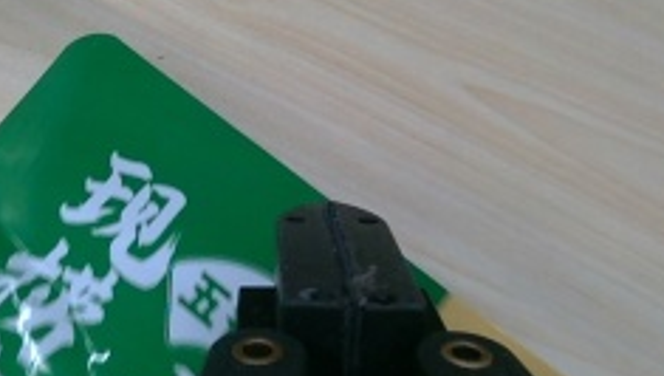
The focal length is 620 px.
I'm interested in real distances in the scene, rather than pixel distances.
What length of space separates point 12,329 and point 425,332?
0.244ft

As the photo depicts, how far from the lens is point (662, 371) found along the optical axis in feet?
0.483

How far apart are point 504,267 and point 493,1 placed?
3.57 inches

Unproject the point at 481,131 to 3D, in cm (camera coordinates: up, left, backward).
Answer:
(1.5, -4.0, -17.4)

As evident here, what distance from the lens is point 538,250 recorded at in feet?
0.519

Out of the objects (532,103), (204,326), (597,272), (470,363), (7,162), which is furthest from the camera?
(532,103)

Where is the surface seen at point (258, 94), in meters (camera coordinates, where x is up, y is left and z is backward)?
(0.026, 0.021, -0.171)

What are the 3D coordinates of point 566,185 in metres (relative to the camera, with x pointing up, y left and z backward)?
(0.001, -0.061, -0.169)

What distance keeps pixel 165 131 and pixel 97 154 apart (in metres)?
0.018

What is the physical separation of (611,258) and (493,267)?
31mm

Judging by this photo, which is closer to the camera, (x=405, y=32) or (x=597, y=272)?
(x=597, y=272)

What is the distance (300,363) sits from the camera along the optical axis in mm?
70

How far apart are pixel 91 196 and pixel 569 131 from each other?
0.128m

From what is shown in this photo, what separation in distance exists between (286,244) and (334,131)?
8.0cm

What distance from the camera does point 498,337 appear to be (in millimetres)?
144

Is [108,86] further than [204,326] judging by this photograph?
Yes

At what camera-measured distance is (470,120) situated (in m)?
0.176

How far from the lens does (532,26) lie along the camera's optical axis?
19.7cm

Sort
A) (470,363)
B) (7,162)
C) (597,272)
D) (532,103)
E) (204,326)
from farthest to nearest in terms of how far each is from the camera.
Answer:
(532,103) > (597,272) > (7,162) > (204,326) > (470,363)

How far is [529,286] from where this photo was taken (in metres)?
0.153

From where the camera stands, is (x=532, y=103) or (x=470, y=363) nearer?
(x=470, y=363)

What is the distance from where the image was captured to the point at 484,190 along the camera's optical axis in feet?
0.541

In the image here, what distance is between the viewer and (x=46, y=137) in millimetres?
142
